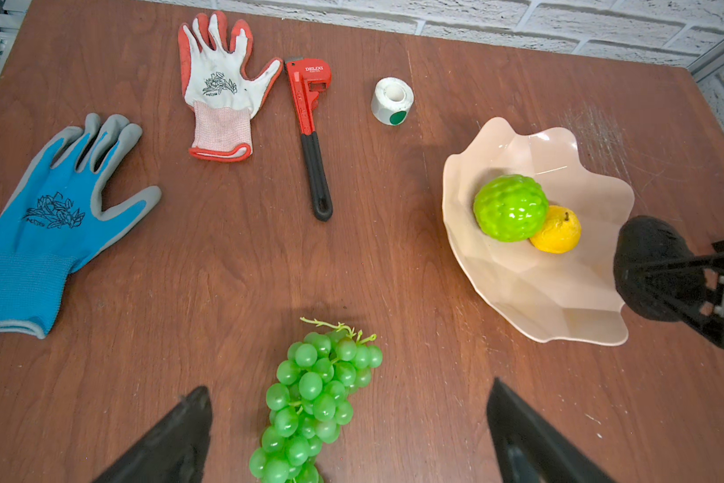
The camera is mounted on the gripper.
Is a rightward move in the image the correct choice for getting from the bumpy lime-green ball to the blue glove?
Answer: No
Where would you grab the blue glove, its right or left side, to pull it out toward the nearest side edge of the image?
Answer: Left
